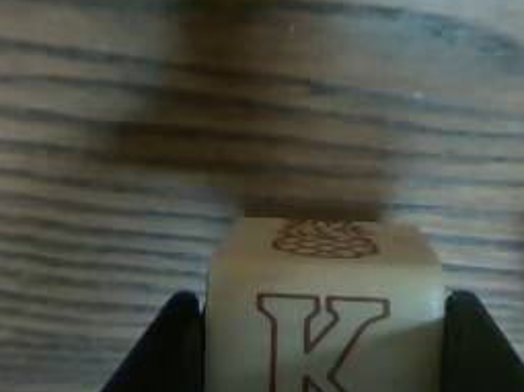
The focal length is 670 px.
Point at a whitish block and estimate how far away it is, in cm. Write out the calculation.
Location: (325, 288)
Edge pixels: (207, 339), (441, 349)
Span in pixels = √((441 - 207)² + (349 - 339)²) = 234 px
Real span ≈ 3.0 cm
Depth = focal length × real span / span in pixels = 670 × 3.0 / 234 = 8.6 cm
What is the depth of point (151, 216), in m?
0.124
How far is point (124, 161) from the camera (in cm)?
12.2
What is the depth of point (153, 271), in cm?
12.6
